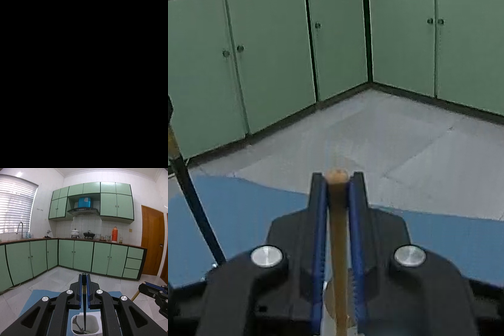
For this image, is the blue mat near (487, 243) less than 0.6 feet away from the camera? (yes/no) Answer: no
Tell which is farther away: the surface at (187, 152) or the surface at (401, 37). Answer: surface at (401, 37)
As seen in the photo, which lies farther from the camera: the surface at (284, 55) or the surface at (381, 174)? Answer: surface at (284, 55)
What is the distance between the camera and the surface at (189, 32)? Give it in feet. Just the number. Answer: 4.4
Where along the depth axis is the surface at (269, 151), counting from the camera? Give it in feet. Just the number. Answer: 5.6
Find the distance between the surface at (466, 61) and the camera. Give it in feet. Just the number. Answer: 5.5
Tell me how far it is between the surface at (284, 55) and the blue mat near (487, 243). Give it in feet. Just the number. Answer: 4.9
